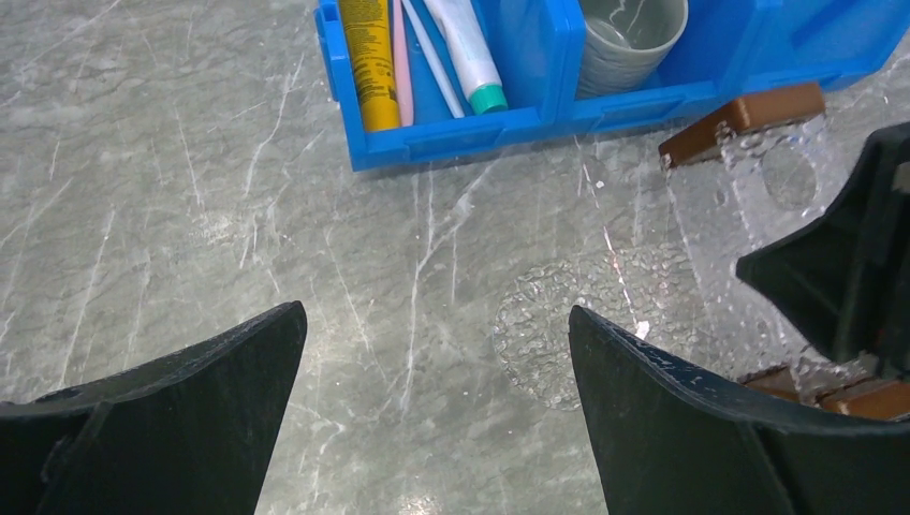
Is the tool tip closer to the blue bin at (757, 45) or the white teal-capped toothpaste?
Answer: The white teal-capped toothpaste
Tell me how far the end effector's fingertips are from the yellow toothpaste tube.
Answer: 31.5 cm
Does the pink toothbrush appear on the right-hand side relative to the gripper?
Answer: No
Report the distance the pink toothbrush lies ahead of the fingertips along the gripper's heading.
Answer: 30.6 cm
